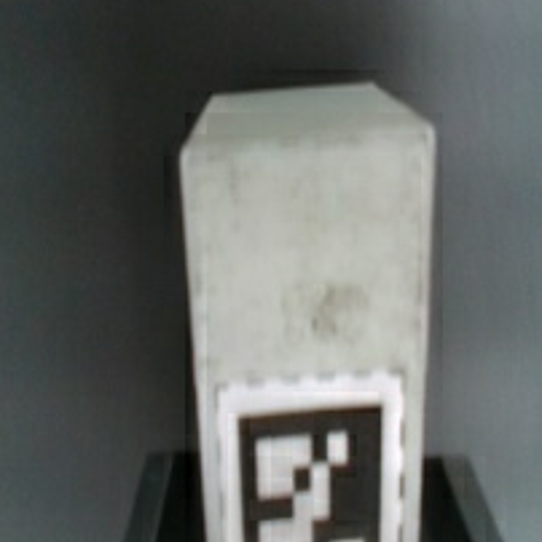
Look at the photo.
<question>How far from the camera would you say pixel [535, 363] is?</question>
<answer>12 cm</answer>
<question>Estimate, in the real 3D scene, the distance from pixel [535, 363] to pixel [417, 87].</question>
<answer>6 cm</answer>
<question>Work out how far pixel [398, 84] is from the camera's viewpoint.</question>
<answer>10 cm</answer>
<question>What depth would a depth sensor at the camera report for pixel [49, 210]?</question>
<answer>11 cm</answer>
